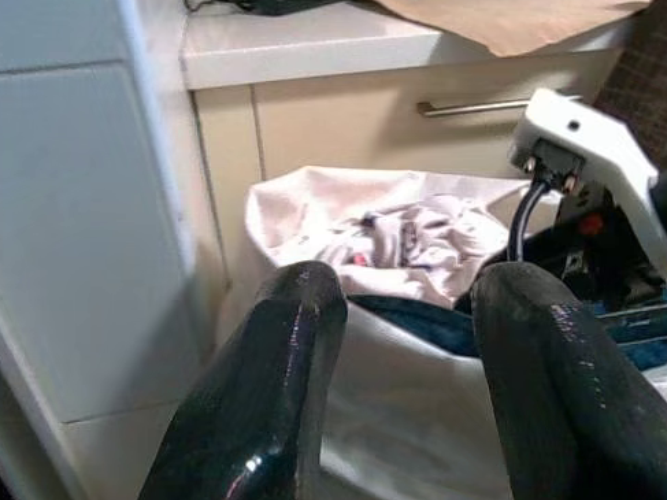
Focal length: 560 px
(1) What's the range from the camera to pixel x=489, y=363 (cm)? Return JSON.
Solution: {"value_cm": 9.5}
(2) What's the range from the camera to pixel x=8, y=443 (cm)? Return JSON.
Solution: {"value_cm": 42.7}
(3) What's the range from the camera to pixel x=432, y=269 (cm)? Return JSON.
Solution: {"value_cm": 43.4}
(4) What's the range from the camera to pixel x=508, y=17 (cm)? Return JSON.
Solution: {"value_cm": 61.0}
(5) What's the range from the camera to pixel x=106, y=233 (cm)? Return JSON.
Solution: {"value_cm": 35.9}
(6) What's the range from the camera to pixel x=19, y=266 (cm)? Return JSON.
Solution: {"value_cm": 35.8}
